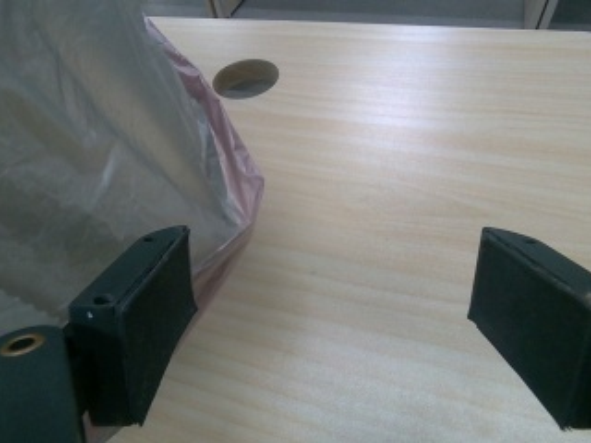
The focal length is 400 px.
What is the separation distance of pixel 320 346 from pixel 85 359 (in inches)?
4.71

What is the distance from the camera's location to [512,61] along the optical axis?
270 mm

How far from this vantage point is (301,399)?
0.160 metres

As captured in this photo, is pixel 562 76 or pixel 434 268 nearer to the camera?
pixel 434 268

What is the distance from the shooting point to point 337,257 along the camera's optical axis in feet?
0.643

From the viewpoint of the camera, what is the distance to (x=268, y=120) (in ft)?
0.865

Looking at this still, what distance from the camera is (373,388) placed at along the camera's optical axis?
159 millimetres

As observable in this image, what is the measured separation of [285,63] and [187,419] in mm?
246

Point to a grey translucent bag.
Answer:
(23, 139)

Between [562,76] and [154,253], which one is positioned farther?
[562,76]

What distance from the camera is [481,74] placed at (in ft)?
0.872

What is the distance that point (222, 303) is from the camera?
7.43 inches

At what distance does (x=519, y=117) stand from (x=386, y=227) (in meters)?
0.115

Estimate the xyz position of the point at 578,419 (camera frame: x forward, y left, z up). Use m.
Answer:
(0.069, -0.049, -0.034)

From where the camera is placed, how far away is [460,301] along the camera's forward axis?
0.175 metres

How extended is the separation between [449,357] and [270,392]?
0.074 meters

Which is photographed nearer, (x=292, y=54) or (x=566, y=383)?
(x=566, y=383)

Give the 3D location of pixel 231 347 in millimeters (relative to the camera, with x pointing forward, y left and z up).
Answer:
(176, 28, -55)
